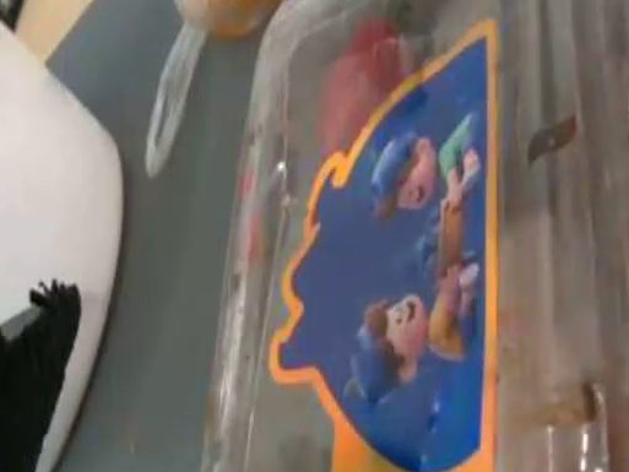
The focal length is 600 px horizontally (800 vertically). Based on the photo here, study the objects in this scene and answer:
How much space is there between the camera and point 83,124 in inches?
11.96

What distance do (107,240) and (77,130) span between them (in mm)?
46

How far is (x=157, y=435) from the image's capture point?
212 mm

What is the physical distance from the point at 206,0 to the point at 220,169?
55mm

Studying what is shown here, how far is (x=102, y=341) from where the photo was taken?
27.4 centimetres

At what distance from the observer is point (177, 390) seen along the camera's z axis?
0.21 m

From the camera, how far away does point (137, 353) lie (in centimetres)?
24.4

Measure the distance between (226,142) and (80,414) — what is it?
0.12 m

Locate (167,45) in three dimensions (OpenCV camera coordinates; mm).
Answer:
(-81, -78, 331)

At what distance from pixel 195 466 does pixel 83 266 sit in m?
0.11

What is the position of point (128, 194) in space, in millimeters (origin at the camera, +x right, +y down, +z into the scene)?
(-97, -16, 306)

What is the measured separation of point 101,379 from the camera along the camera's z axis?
261mm

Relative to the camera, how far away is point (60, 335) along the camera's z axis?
0.11 meters

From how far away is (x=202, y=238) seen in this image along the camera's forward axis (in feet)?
0.77

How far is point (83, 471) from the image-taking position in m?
0.24

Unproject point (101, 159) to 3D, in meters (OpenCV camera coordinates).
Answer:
(-0.109, -0.029, 0.303)

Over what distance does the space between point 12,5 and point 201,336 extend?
617 millimetres
